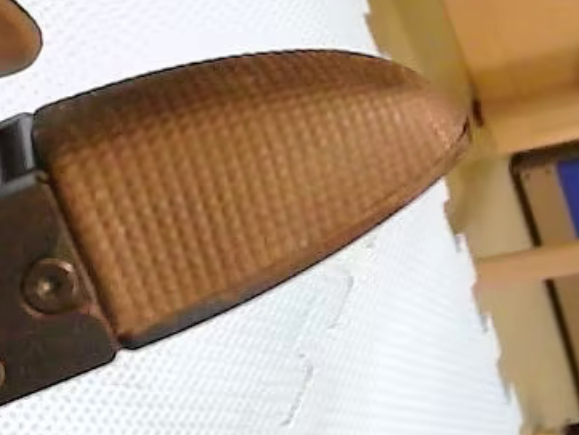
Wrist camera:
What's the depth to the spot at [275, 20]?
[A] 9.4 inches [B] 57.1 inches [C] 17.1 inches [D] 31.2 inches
C
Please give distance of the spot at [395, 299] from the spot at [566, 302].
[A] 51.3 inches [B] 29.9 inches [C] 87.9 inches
C
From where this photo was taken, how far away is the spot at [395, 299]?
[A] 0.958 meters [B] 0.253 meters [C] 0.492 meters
C
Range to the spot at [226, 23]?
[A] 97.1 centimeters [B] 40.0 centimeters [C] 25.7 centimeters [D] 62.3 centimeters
B
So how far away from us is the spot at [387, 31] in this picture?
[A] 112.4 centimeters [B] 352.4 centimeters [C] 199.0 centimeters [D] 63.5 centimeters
C
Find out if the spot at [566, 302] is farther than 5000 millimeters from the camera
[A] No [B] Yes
A
